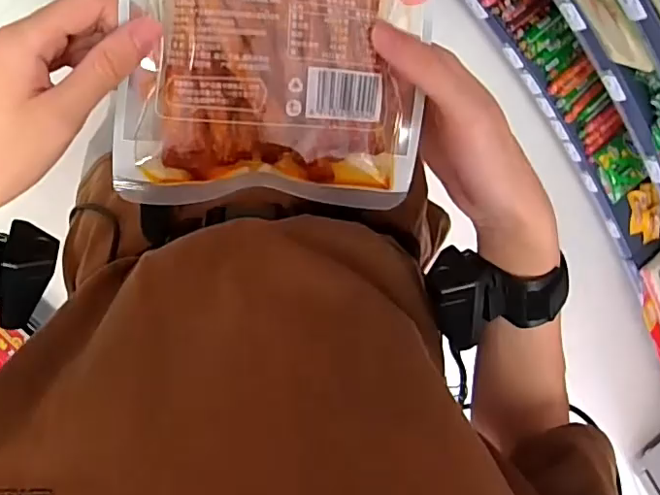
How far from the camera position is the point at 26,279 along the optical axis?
0.958ft

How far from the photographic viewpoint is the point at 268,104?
27.4cm

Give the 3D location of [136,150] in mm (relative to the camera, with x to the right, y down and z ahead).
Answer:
(-91, -47, 274)

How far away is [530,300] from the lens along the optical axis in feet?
1.154

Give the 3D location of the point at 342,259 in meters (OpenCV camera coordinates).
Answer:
(0.008, 0.007, 0.380)

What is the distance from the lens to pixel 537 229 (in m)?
0.325

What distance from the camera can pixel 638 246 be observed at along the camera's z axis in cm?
163.7

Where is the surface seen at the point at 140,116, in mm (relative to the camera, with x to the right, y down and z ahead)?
(-87, -63, 268)

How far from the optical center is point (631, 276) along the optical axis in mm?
1712

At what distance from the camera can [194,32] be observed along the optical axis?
253 millimetres

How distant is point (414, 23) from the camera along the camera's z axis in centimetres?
28.9

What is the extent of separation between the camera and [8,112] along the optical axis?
0.733 ft
